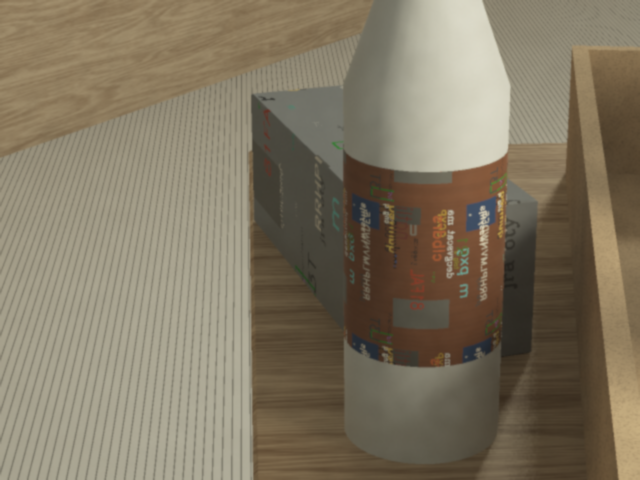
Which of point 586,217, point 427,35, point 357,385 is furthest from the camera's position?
point 586,217

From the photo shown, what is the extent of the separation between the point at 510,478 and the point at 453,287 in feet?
0.247

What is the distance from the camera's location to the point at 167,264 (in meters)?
2.980

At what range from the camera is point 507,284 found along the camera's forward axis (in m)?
0.651

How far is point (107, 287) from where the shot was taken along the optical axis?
2876 millimetres

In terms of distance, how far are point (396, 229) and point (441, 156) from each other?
3.2 centimetres

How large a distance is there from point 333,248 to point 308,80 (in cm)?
357.1

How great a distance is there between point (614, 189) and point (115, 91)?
312.8 cm

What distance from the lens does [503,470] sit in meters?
0.572

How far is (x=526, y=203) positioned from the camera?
640 mm

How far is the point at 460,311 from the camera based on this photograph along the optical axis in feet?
1.829

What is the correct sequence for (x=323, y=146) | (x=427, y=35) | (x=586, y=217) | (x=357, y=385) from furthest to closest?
(x=323, y=146) > (x=586, y=217) > (x=357, y=385) > (x=427, y=35)

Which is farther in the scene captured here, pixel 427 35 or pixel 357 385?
pixel 357 385

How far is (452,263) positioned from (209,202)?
277.7 cm

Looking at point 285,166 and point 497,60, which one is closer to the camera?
point 497,60

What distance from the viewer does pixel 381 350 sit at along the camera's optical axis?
0.566 metres

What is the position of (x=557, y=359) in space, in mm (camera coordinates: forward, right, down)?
(661, 102, 51)

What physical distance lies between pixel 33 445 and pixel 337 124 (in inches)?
65.55

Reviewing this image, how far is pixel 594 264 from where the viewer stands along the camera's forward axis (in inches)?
22.39

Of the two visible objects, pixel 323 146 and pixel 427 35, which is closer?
pixel 427 35

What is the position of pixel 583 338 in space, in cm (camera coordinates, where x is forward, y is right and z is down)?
(62.7, 10.7, 4.0)

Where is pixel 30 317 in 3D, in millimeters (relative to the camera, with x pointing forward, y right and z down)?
(2750, -515, 138)

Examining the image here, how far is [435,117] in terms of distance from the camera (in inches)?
20.83
